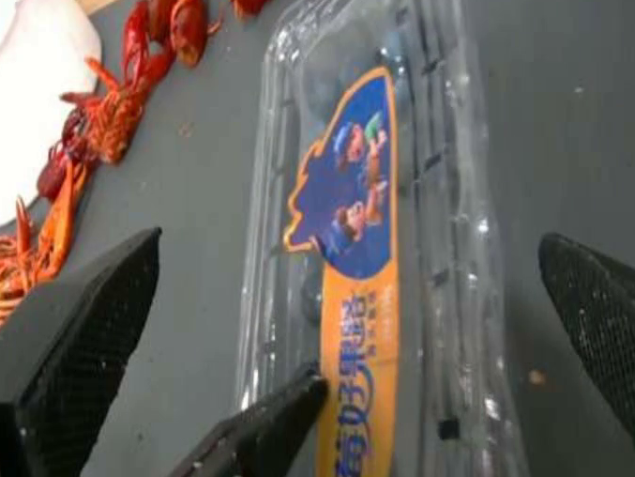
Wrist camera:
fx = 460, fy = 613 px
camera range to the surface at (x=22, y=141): 0.383 m
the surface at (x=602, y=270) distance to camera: 0.096 m
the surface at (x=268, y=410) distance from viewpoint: 0.150 m
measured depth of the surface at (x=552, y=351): 0.159 m
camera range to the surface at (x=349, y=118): 0.201 m
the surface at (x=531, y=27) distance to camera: 0.208 m
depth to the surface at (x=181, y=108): 0.346 m
